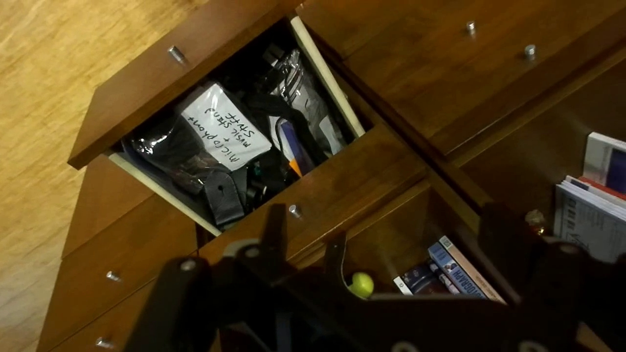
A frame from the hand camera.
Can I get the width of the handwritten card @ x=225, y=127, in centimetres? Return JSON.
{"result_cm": 7.5}

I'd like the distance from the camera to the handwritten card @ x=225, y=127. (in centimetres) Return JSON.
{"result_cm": 49.6}

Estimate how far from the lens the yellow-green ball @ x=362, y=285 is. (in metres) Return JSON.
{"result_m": 0.513}

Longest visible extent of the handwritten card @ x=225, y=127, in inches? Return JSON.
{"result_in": 4.6}

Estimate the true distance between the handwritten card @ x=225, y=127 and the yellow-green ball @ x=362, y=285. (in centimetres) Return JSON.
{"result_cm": 29.5}

